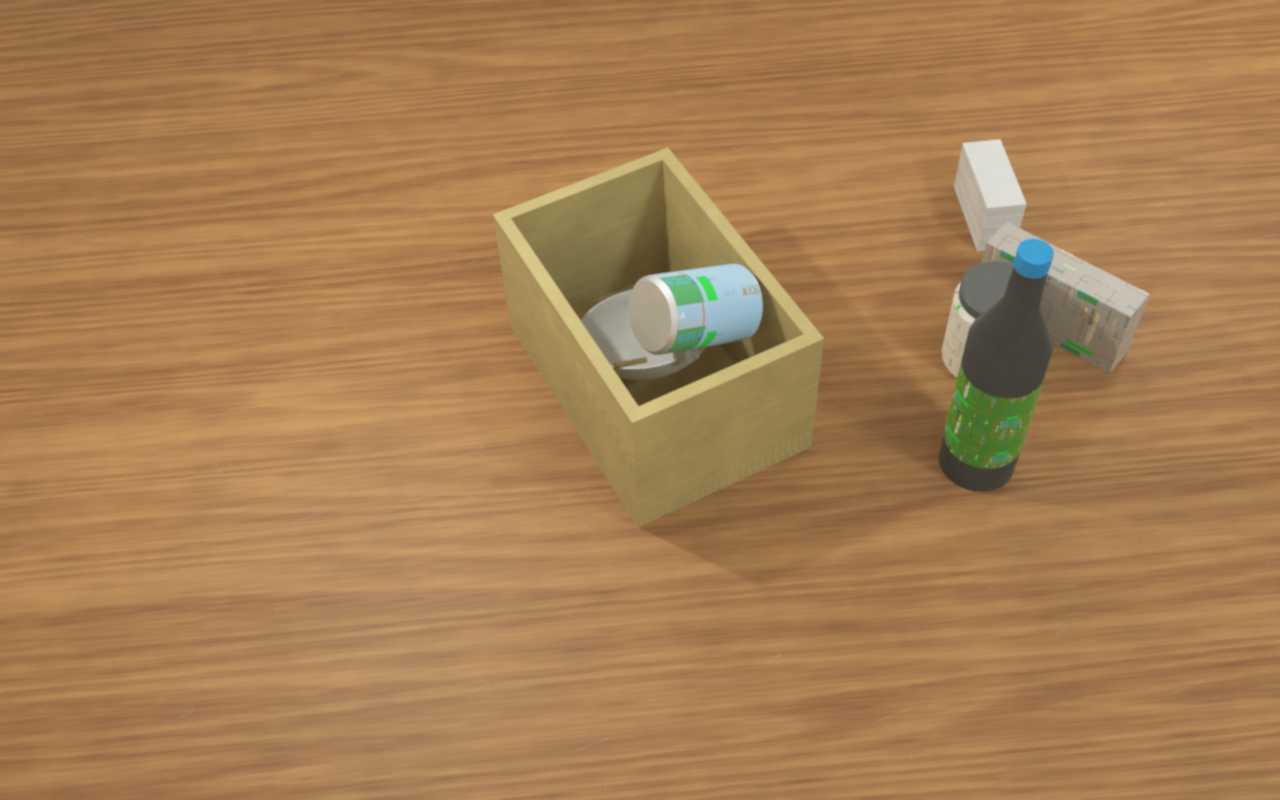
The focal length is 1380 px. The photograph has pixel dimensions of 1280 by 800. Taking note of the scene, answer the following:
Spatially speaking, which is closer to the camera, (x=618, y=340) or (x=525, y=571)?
(x=525, y=571)

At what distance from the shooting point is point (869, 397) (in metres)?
1.44

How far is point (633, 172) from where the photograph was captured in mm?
1420

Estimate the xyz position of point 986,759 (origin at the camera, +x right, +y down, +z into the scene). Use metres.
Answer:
(0.300, 0.312, 1.195)

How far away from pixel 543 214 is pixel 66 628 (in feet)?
1.99

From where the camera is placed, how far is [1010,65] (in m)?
1.77

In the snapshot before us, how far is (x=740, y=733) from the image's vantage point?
3.991 ft

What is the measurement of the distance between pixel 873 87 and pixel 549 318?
643mm

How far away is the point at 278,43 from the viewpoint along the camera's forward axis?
1838 millimetres

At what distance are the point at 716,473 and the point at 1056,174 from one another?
0.61 meters

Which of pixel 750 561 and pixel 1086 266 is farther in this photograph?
pixel 1086 266

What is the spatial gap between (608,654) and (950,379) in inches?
18.77

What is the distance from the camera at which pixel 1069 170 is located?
1645 mm

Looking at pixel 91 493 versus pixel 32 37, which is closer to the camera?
pixel 91 493

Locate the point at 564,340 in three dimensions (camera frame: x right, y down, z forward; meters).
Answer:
(-0.072, -0.057, 1.323)

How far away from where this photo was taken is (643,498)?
4.326 ft

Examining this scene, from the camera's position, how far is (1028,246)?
1156 millimetres

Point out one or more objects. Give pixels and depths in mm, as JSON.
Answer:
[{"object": "block", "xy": [987, 190], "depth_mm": 1531}, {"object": "can", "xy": [695, 308], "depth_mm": 1257}]
